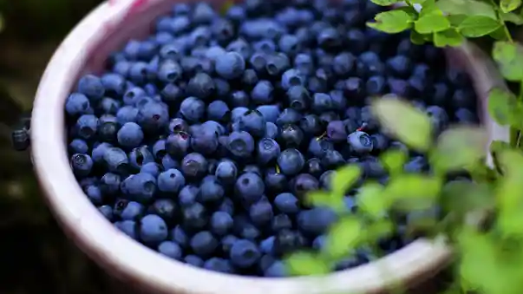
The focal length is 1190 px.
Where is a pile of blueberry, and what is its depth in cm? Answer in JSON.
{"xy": [249, 124], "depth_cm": 33.5}
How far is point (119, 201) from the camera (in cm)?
33.1
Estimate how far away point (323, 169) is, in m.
0.336
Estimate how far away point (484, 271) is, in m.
0.251
